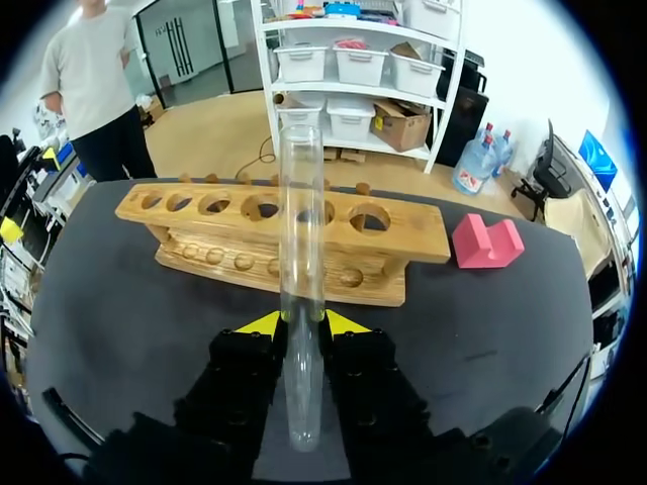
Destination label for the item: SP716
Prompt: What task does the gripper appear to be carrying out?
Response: The gripper appears to be handling a clear tube near a rack.

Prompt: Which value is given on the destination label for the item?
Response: SP716

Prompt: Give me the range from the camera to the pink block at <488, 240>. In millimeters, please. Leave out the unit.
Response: 150

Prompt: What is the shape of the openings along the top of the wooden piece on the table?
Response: They are round.

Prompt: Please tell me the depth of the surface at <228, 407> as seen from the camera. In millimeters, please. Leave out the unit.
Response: 45

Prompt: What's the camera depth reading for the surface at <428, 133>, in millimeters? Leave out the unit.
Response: 1280

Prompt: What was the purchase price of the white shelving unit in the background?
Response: The photo cannot tell.

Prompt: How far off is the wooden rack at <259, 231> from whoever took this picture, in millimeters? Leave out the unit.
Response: 104

